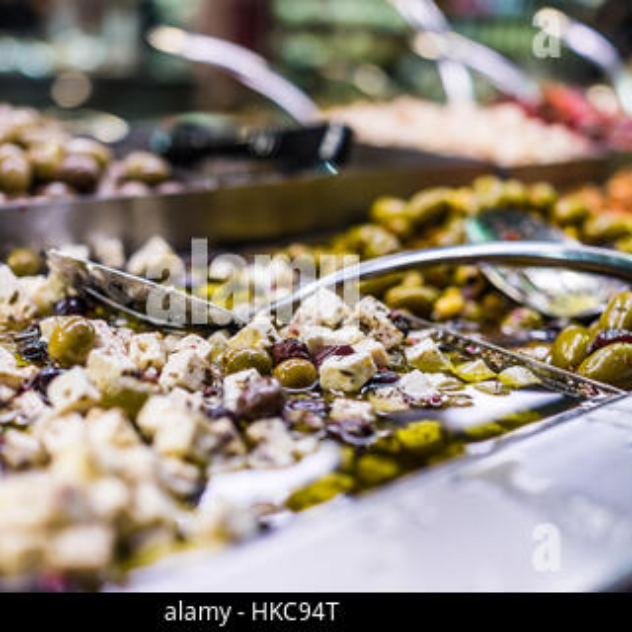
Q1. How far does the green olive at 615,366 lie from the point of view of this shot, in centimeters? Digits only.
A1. 43.3

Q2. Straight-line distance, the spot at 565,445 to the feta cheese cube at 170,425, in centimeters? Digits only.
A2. 11.1

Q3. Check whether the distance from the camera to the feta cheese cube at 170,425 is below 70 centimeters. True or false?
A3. True

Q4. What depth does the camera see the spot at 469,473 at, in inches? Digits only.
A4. 12.5

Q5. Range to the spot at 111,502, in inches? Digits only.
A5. 11.5

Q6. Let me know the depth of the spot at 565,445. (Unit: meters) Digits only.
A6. 0.331

